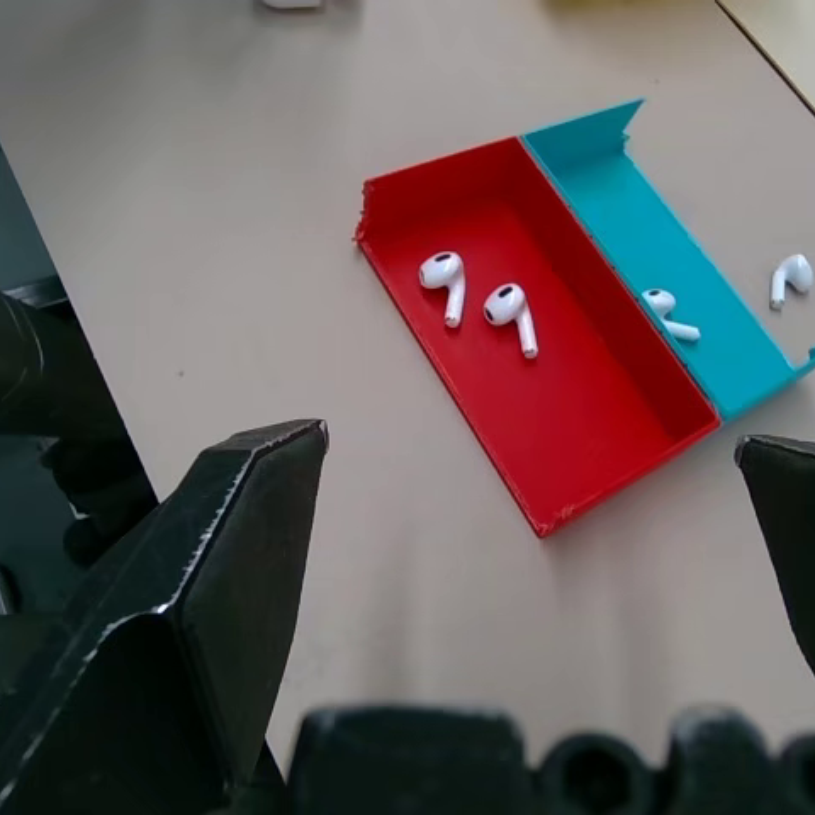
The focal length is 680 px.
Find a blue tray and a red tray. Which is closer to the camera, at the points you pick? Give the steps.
Blue tray: at (635, 206), depth: about 32.3 cm
Red tray: at (610, 433), depth: about 26.5 cm
Compare the depths: 26.5 < 32.3
Closer to the camera: red tray
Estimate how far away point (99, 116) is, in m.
0.281
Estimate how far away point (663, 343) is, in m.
0.255
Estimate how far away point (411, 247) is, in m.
0.283
